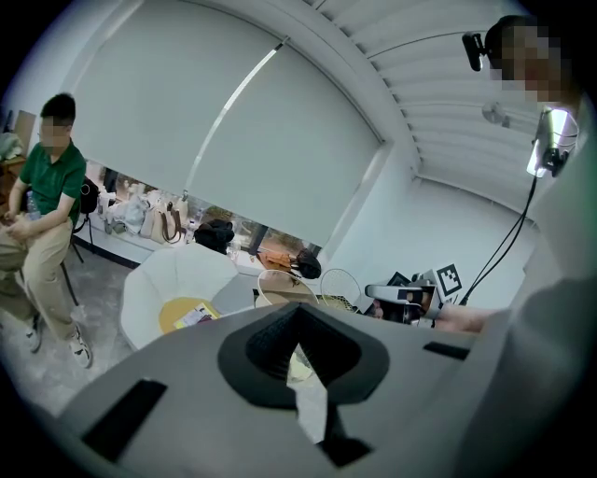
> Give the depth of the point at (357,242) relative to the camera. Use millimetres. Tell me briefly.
The point at (357,242) has a depth from the camera of 1919 millimetres.
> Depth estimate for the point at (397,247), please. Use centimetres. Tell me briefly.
The depth of the point at (397,247) is 200.9 centimetres.
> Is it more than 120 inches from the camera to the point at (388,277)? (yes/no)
No.
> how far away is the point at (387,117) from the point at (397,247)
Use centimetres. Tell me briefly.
Between the point at (397,247) and the point at (387,117), the distance is 189.0 centimetres.
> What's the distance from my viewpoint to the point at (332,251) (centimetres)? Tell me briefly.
Along the camera's viewing axis, the point at (332,251) is 182.5 centimetres out.
